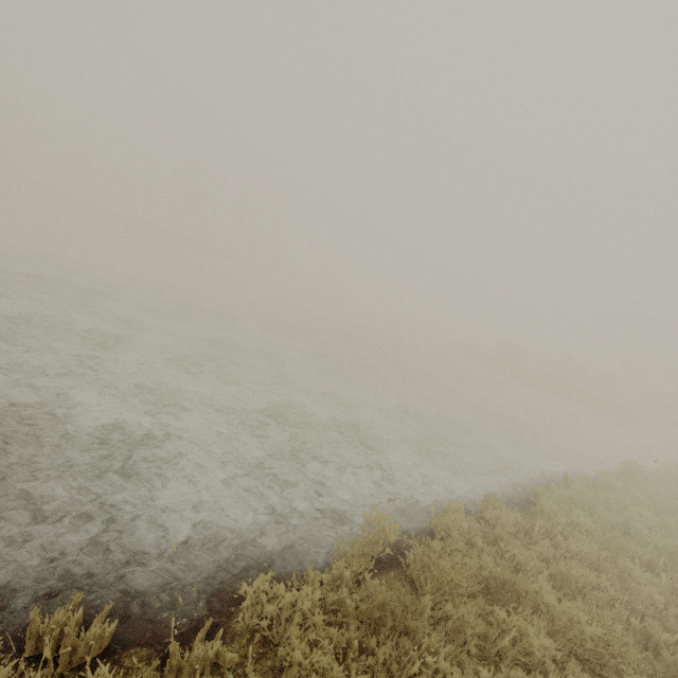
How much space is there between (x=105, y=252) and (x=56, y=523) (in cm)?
2444

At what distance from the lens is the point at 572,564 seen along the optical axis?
5434 millimetres

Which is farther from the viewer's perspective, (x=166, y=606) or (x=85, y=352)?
(x=85, y=352)

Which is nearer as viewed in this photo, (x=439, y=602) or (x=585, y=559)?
(x=439, y=602)

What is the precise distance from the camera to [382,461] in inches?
316

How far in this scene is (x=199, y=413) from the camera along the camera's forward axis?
737cm

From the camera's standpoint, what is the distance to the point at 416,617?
12.9ft

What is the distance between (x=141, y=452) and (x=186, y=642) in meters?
3.18

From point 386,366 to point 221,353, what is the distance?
8.89 meters

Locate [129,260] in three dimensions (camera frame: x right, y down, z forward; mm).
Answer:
(-14562, -5493, 23594)

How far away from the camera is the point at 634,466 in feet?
41.2

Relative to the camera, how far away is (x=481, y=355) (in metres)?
34.9

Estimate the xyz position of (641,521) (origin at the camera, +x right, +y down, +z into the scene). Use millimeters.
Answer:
(7361, 4447, 8250)

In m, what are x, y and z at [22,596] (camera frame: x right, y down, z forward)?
(-2.96, 2.42, 3.18)

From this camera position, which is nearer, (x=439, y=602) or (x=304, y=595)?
(x=304, y=595)

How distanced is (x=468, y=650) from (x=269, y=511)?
122 inches

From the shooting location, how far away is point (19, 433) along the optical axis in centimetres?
511

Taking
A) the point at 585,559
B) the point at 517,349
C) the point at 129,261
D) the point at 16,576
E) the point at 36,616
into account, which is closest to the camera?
the point at 36,616

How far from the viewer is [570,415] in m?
21.8

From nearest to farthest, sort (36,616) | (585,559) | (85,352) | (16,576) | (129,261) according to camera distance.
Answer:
(36,616), (16,576), (585,559), (85,352), (129,261)

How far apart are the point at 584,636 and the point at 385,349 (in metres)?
18.0

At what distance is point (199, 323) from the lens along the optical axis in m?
13.9
